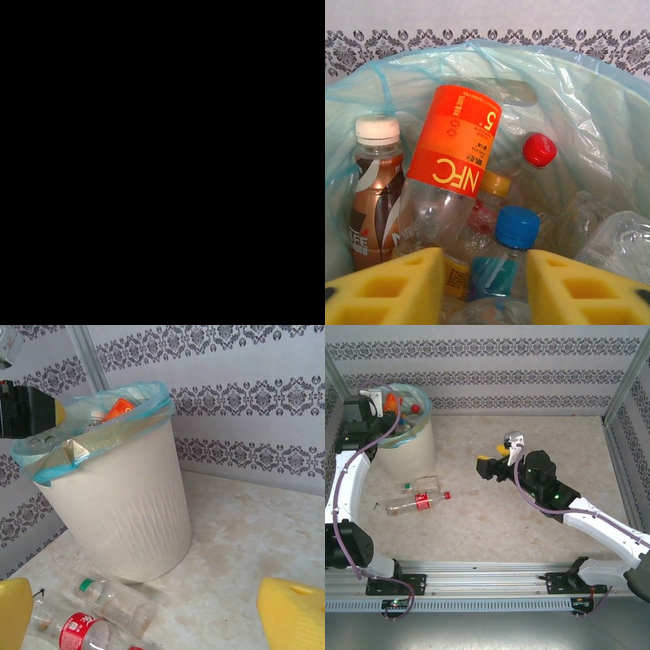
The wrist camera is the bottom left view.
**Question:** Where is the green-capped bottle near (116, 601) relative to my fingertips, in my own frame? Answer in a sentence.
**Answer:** To land the fingertips on the green-capped bottle near (116, 601), translate the gripper 43 millimetres to the left, 274 millimetres down and 238 millimetres forward.

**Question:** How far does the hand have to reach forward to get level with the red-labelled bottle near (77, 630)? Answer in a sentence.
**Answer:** Only counting the approach direction, the red-labelled bottle near (77, 630) is forward of the fingertip plane by 192 millimetres.

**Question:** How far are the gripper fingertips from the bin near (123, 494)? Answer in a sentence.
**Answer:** The Euclidean distance from the gripper fingertips to the bin near (123, 494) is 288 millimetres.

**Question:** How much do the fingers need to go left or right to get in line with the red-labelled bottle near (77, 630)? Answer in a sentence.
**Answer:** In the left-right direction, the red-labelled bottle near (77, 630) is displaced from the claw by 97 millimetres to the left.

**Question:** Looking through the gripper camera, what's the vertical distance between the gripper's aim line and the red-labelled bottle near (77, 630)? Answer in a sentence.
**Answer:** Viewed through the wrist-mounted camera, the red-labelled bottle near (77, 630) is displaced vertically from the gripper's boresight by 282 millimetres down.

